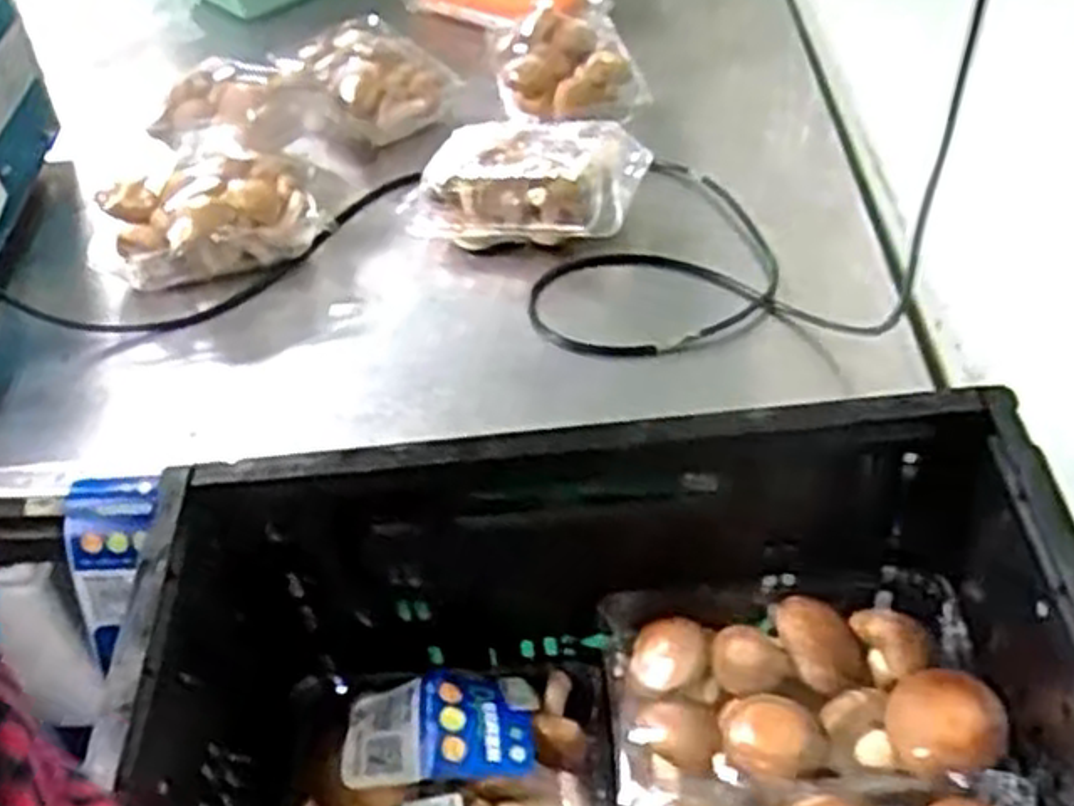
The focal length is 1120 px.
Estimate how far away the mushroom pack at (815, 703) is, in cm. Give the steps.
Edge pixels: (622, 703), (1001, 698)
Real span ≈ 18.2 cm
Apparent span = √((1001 - 622)² + (703 - 698)²) = 379 px
Depth = focal length · real span / apparent span = 1120 · 18.2 / 379 = 53.8 cm
